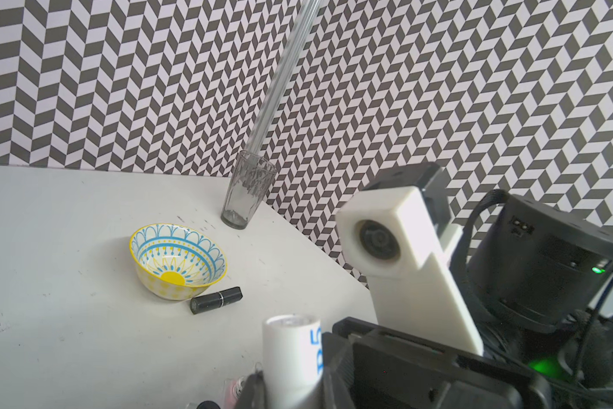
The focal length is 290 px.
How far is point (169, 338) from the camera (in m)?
0.332
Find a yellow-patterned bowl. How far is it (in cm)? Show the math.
Position in the image: (182, 262)
Opposite edges: (137, 272), (217, 246)
Size in the image = √((217 - 137)² + (272 - 246)²) = 84 px
True size ≈ 11.7 cm
Depth = focal length · true size / size in the image = 290 · 11.7 / 84 = 40.4 cm
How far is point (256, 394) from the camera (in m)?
0.071
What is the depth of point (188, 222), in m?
0.547
